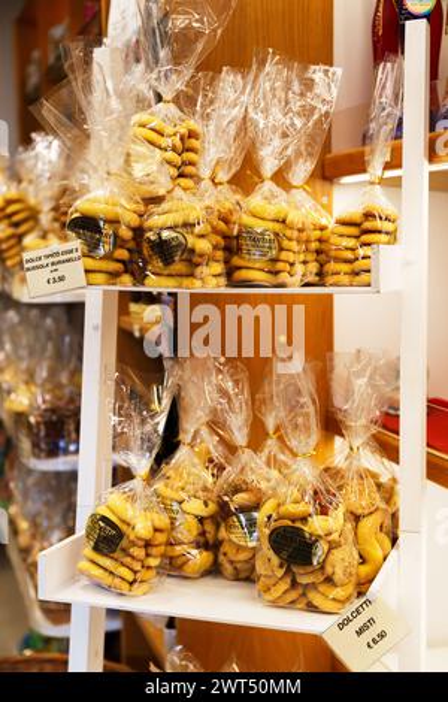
- Set the gripper width for the bag of cookies at (303, 519): how wide is it? Use cm. Round it.
- Around 10 cm, I'd say.
- What's the physical length of the lower shelf at (179, 596)? Use cm. Round it.
- I'd put the lower shelf at (179, 596) at 41 cm.
- How far apart are the lower shelf at (179, 596) and the shelf support post at (412, 342) in real space, point to point? Use cm. Round it.
- About 42 cm, straight-line.
